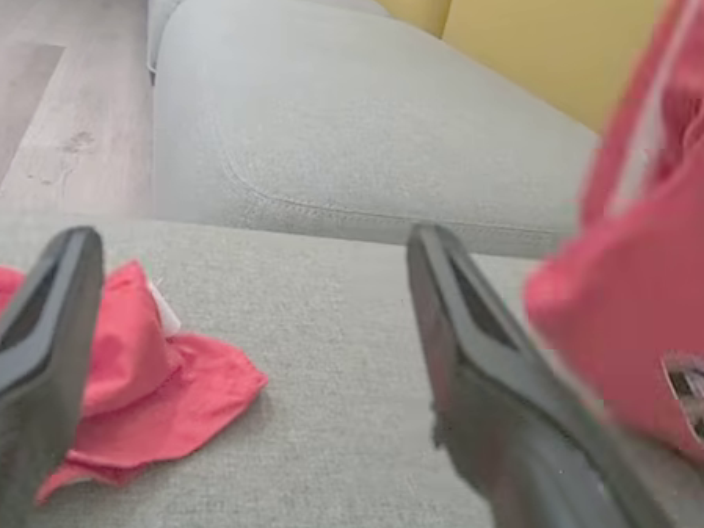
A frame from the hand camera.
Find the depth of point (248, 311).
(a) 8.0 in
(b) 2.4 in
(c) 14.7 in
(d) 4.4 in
c
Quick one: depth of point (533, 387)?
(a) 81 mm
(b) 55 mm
a
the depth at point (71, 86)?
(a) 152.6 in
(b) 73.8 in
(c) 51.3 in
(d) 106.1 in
b
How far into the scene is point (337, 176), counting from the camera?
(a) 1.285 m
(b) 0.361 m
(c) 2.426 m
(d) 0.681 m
d
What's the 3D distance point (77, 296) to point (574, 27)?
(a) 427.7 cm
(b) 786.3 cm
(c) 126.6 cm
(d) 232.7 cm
c
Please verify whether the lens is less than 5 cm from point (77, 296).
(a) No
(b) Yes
a
